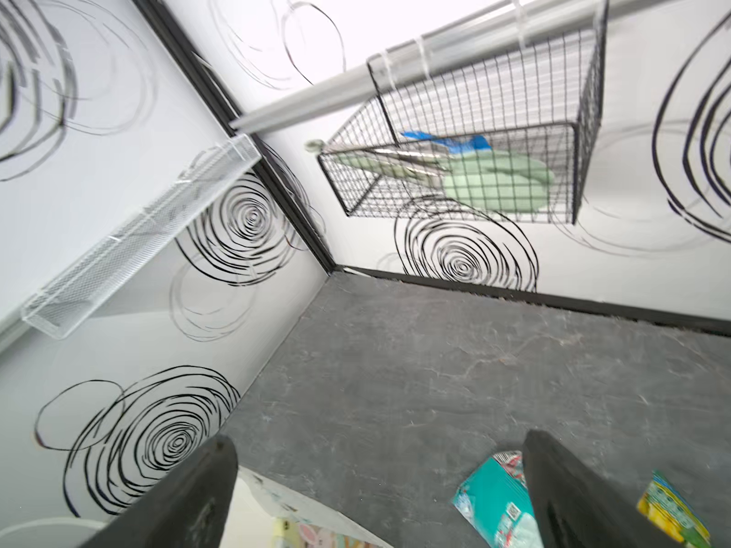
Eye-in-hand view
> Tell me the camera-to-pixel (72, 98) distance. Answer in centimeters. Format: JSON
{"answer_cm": 52.6}
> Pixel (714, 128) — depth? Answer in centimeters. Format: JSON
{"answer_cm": 29.6}
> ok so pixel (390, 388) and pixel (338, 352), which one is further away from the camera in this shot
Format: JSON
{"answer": "pixel (338, 352)"}
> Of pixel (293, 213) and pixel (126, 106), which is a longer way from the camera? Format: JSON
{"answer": "pixel (293, 213)"}
